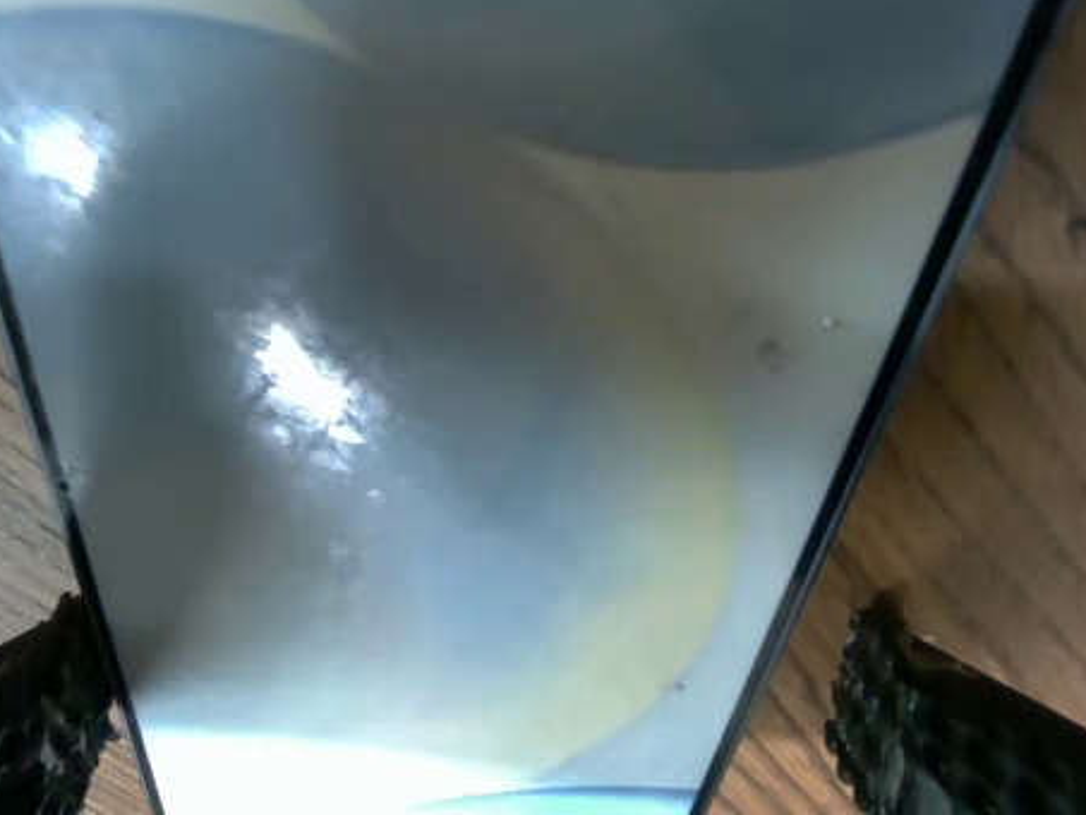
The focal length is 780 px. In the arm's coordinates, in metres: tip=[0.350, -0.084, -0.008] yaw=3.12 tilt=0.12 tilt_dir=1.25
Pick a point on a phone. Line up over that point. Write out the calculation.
Phone: pixel (468, 231)
Where the gripper would land: (476, 660)
Gap right in the image ≈ -0.001 m
Gap up in the image ≈ 0.055 m
Image right, in the arm's axes = (cos(yaw), sin(yaw)) = (cos(3.12), sin(3.12)) = (-1.000, 0.022)
Image up, in the arm's axes = (-sin(yaw), cos(yaw)) = (-0.022, -1.000)
Move = gap right · image right + gap up · image up = -0.001 · (-1.000, 0.022) + 0.055 · (-0.022, -1.000) = (0.000, -0.055) m
Goal = tip + move = (0.350, -0.084) + (0.000, -0.055) = (0.350, -0.139) m
Distance to move = √(0.000² + (-0.055)²) = 0.055 m
Lined up to begin with (within 0.02 m)? 0.055 ≥ 0.02, so no
